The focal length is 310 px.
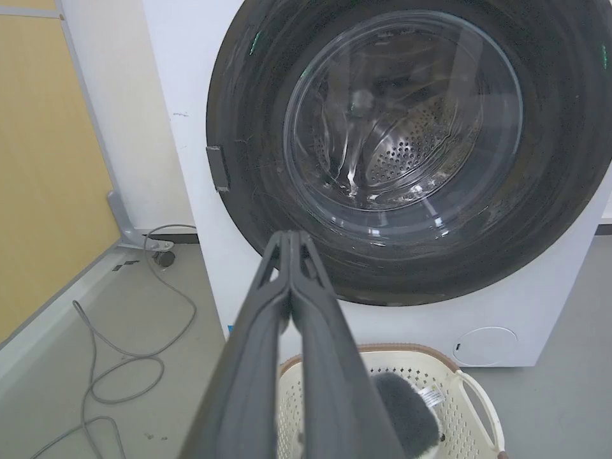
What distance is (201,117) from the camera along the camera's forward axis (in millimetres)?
405

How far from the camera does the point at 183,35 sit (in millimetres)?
358

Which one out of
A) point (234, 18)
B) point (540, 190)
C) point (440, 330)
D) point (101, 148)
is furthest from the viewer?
point (101, 148)

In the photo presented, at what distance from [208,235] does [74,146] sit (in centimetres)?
68.8

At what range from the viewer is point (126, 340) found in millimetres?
785

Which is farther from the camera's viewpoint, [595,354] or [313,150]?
[595,354]

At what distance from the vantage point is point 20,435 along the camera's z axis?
1.909ft

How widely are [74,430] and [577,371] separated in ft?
3.309

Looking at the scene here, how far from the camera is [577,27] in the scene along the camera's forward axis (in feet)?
0.974

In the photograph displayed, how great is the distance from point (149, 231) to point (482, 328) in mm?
1096

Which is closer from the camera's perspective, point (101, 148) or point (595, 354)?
point (595, 354)

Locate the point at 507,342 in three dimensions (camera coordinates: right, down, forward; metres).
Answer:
(0.371, 0.208, 0.579)

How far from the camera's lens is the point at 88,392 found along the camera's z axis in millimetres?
663

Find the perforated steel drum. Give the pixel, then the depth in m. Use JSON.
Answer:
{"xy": [402, 152], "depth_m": 0.462}

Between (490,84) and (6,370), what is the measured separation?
112.8 cm

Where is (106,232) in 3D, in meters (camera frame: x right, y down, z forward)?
(-0.672, 0.010, 1.023)

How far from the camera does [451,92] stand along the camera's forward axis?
40.3cm

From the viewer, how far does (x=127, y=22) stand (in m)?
0.815
